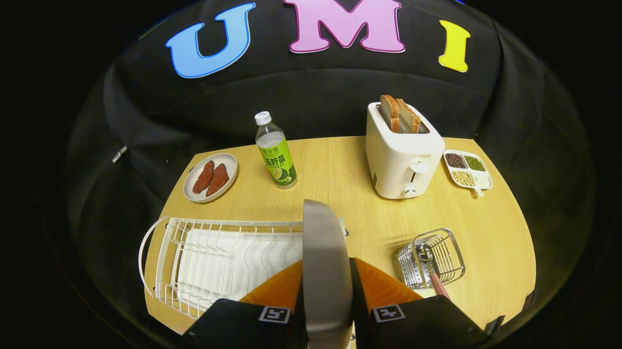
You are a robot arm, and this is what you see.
(1) Find a small metal basket and give the pixel.
Solution: <432, 258>
(2) At which pixel can you see a wooden table, and how far away, in m?
Solution: <339, 176>, 0.46 meters
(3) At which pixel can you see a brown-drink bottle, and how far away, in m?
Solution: No brown-drink bottle in view, so I can't say.
(4) Give the depth of the reddish handle relative to the camera. A rough figure will do.
Solution: Around 0.18 meters
